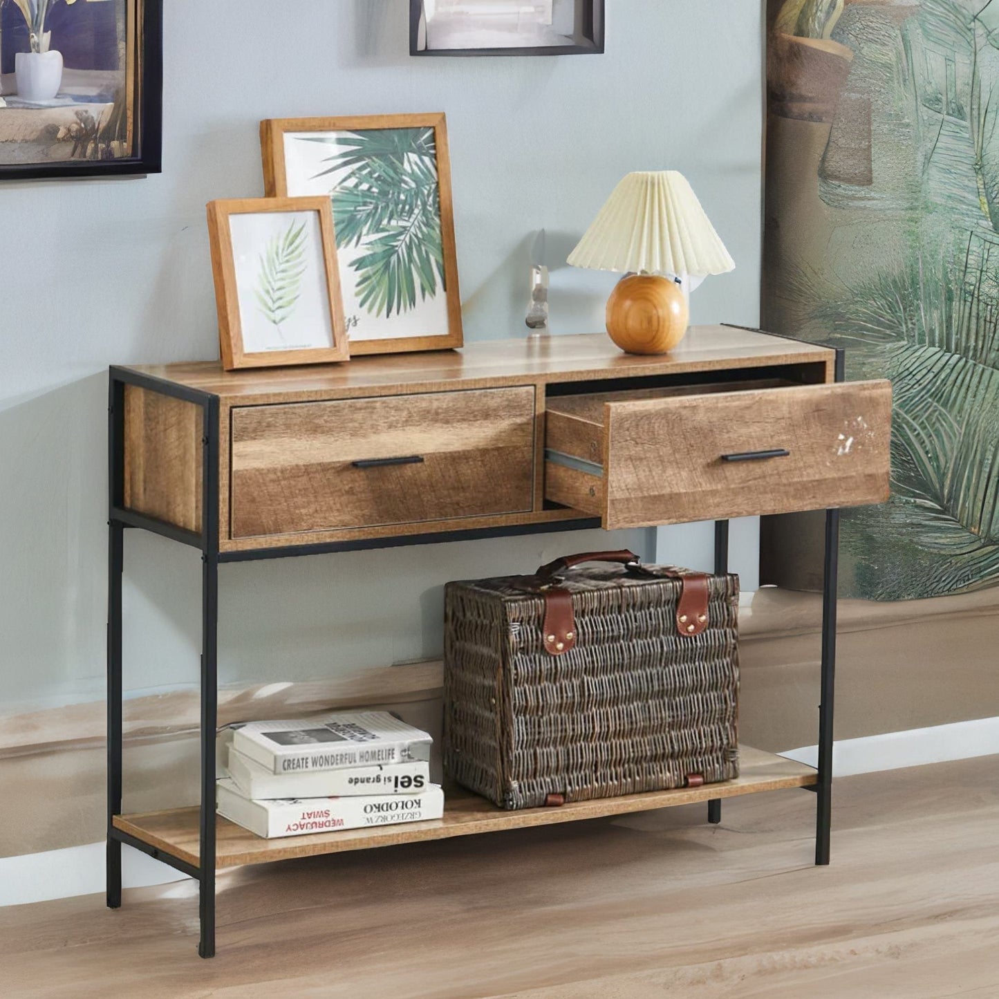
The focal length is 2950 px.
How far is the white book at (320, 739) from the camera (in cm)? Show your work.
Opposite edges: (238, 750), (428, 733)
Actual size ≈ 29.3 cm
Apparent size = √((428 - 238)² + (750 - 733)²) = 191 px
Depth = focal length · actual size / apparent size = 2950 · 29.3 / 191 = 452.5 cm
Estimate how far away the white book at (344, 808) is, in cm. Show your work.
Opposite edges: (216, 808), (443, 813)
Actual size ≈ 34.0 cm
Apparent size = √((443 - 216)² + (813 - 808)²) = 227 px
Depth = focal length · actual size / apparent size = 2950 · 34.0 / 227 = 441.9 cm
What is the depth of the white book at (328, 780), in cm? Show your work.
Opposite edges: (227, 769), (427, 787)
Actual size ≈ 30.3 cm
Apparent size = √((427 - 227)² + (787 - 769)²) = 201 px
Depth = focal length · actual size / apparent size = 2950 · 30.3 / 201 = 444.7 cm
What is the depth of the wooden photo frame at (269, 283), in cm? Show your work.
Opposite edges: (277, 197), (277, 367)
Actual size ≈ 25.3 cm
Apparent size = 367 - 197 = 170 px
Depth = focal length · actual size / apparent size = 2950 · 25.3 / 170 = 439.0 cm
